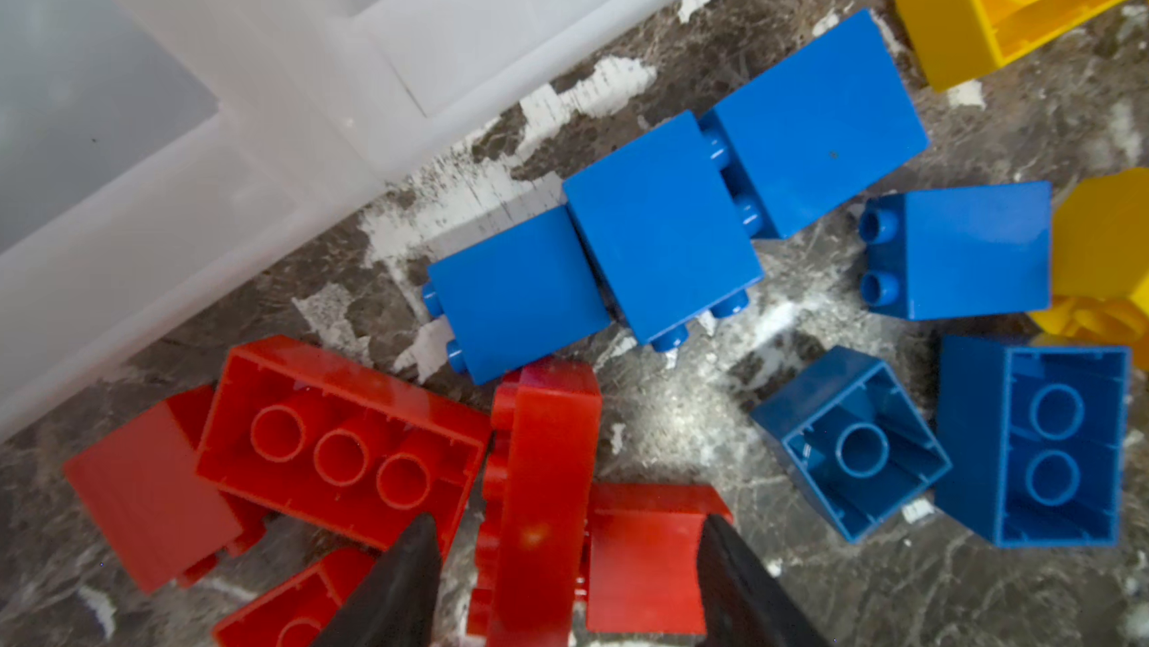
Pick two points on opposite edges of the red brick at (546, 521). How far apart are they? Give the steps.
Physical span ~ 2.5 cm
Edges: (484, 514), (586, 527)
Span in the image = sqrt((586 - 484)**2 + (527 - 514)**2) = 103 px
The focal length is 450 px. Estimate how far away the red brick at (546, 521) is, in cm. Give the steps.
Depth = focal length * physical span / span in the image = 450 * 2.5 / 103 = 10.9 cm
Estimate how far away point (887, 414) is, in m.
0.118
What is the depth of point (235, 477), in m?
0.109
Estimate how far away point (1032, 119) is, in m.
0.131
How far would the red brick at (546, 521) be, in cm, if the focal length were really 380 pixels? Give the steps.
Depth = focal length * physical span / span in the image = 380 * 2.5 / 103 = 9.2 cm
